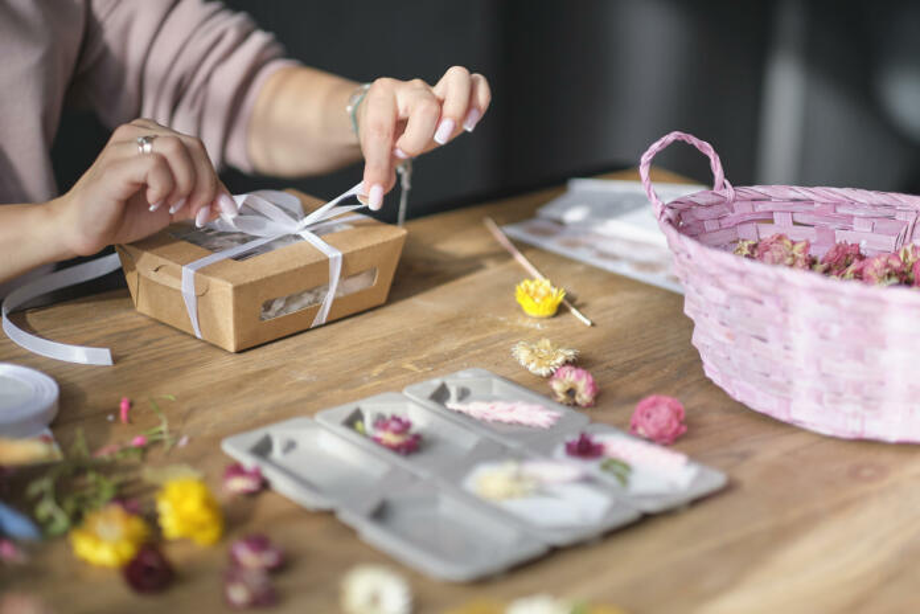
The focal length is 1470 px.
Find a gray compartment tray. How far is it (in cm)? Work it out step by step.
Position in the image: (444, 477)
Endpoints: (222, 445), (718, 488)
Apparent size = sqrt((718 - 222)^2 + (488 - 445)^2) = 498 px
Physical size: about 24.8 cm
Distance from the camera = focal length * physical size / apparent size = 1470 * 24.8 / 498 = 73.2 cm
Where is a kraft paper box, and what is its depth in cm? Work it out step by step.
Position in the image: (261, 281)
Endpoints: (131, 291), (395, 267)
Apparent size = sqrt((395 - 131)^2 + (291 - 267)^2) = 265 px
Physical size: about 16.3 cm
Distance from the camera = focal length * physical size / apparent size = 1470 * 16.3 / 265 = 90.4 cm
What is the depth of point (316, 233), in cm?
94.1
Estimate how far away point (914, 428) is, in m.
0.78
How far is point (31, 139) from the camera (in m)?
1.13
